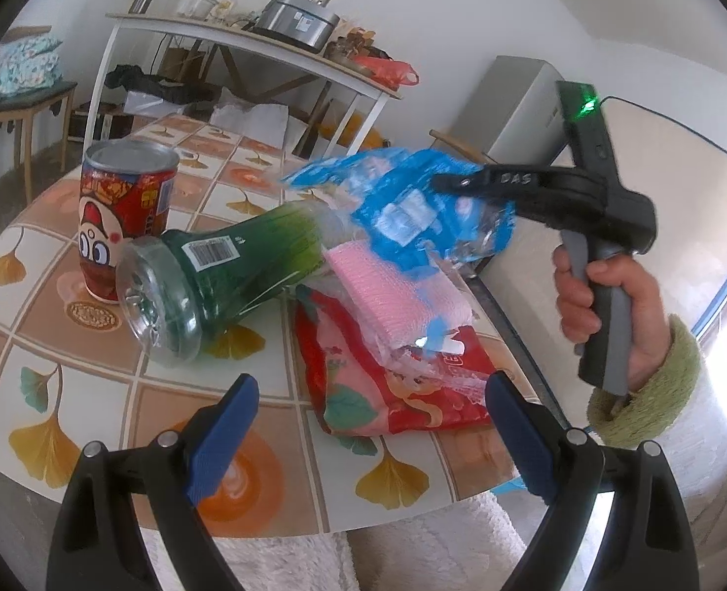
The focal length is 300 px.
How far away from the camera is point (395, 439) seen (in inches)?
7.64

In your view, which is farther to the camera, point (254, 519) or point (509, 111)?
point (509, 111)

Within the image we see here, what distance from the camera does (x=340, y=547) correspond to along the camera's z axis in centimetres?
14.4

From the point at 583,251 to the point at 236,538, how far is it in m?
0.272

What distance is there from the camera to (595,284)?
16.4cm

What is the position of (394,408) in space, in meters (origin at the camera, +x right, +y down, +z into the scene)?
(0.022, 0.082, 0.209)

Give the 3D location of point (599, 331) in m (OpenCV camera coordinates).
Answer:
(0.163, 0.025, 0.163)

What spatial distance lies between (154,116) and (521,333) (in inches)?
88.01

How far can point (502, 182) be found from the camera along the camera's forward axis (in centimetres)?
17.8

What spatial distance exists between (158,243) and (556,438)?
0.181 metres

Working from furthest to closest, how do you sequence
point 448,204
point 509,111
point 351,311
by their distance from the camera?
point 509,111
point 351,311
point 448,204

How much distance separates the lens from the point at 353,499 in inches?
5.78

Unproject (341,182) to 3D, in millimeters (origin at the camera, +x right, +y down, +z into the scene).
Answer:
(-18, -90, 230)

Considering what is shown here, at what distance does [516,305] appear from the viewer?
5.779 ft

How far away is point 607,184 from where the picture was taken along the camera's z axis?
133mm

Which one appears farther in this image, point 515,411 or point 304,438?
point 304,438

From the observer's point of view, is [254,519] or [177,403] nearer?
[254,519]

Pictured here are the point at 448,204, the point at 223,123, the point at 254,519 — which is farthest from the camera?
the point at 223,123

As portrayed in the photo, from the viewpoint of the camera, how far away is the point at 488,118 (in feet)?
6.078

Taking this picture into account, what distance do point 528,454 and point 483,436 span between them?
18.0cm

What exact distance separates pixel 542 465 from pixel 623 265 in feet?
0.522

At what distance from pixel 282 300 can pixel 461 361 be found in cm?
18.4

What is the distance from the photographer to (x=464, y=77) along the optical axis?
195.9cm
